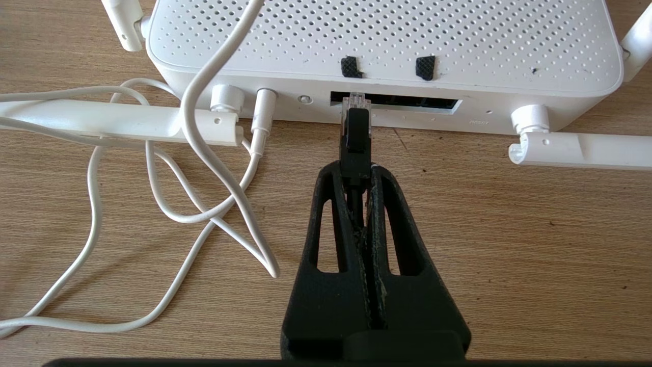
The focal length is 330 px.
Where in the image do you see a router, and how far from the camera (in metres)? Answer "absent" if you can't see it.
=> <387, 46>, 0.129 meters
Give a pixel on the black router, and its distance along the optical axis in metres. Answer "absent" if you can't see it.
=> absent
